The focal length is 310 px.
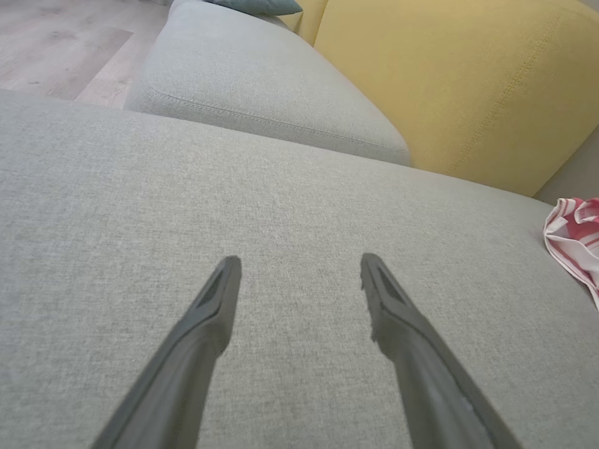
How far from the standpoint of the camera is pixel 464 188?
1.428ft

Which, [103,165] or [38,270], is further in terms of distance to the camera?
[103,165]

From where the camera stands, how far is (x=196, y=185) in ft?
0.76

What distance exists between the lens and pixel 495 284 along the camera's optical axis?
250 mm

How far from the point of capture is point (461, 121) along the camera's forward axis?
2.009ft

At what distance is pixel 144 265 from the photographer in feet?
0.53

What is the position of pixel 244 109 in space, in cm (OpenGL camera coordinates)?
(-9.2, 19.2, -51.6)

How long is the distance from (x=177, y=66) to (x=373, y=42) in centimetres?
66.6

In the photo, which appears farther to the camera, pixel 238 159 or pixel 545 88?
pixel 545 88

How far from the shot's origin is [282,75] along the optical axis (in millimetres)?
635

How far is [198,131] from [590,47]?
0.67m

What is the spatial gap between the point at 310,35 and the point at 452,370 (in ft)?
5.61

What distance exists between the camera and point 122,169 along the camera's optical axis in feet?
0.72

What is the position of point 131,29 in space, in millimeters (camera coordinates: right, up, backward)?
(-1061, 1238, -1931)

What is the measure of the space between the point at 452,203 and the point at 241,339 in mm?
308

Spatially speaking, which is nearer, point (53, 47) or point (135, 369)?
point (135, 369)

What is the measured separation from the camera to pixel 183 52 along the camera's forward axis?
1.963 ft

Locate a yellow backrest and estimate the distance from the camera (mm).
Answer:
(461,82), 620 mm
